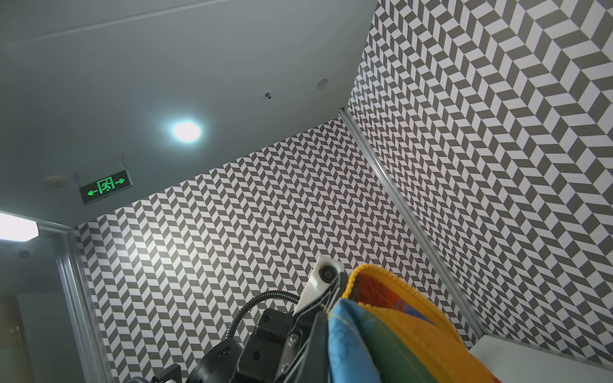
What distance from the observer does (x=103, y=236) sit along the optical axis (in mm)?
630

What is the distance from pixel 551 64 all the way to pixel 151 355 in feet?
3.450

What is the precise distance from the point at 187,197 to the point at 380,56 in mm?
729

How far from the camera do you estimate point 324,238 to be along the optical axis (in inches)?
29.51

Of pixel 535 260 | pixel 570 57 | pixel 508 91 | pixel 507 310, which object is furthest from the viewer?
pixel 507 310

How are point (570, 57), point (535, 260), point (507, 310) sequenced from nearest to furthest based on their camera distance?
1. point (570, 57)
2. point (535, 260)
3. point (507, 310)

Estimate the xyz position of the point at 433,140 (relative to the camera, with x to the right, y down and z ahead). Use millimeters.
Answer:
(298, -160, 594)

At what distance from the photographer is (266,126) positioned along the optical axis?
77.2 cm

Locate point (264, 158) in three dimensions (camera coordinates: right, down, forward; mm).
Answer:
(-226, -149, 781)

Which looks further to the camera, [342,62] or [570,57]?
[342,62]

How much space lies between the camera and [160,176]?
0.732 m

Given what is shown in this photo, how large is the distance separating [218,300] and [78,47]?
2.013 ft

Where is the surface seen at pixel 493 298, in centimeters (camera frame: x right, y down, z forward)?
(51.9, 28.3, 66.4)

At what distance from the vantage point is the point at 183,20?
1.402 ft

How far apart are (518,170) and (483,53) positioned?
23.1 cm

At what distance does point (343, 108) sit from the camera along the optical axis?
88.1 cm

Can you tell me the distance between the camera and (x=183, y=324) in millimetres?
610

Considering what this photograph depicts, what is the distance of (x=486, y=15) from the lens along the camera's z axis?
0.373 meters

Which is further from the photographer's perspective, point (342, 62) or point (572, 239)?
point (342, 62)

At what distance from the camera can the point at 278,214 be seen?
0.741 metres

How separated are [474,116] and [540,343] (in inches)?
24.41

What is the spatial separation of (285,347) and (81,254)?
800 mm

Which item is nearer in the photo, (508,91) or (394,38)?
(508,91)
